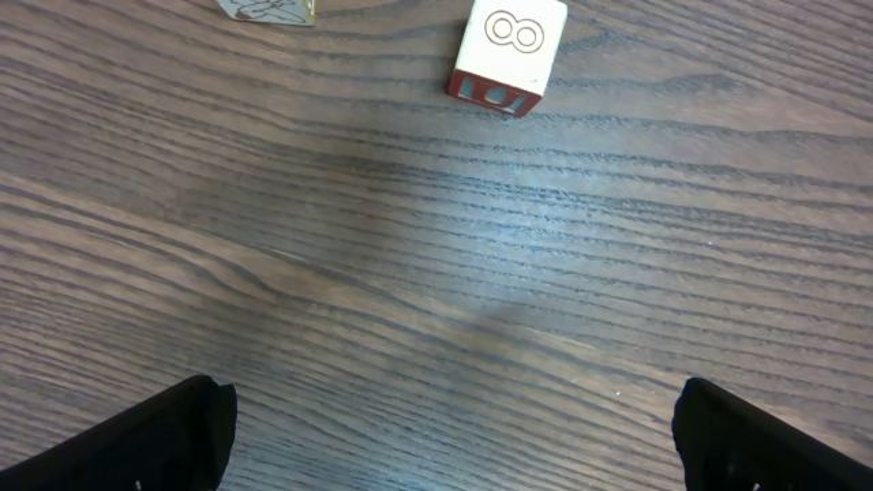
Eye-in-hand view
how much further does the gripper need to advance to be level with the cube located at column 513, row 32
~0.087 m
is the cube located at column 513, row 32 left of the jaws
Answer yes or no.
No
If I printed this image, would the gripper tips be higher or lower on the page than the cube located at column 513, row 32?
Lower
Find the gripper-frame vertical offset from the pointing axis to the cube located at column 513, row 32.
Up by 0.072 m
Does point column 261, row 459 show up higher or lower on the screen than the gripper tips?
Lower
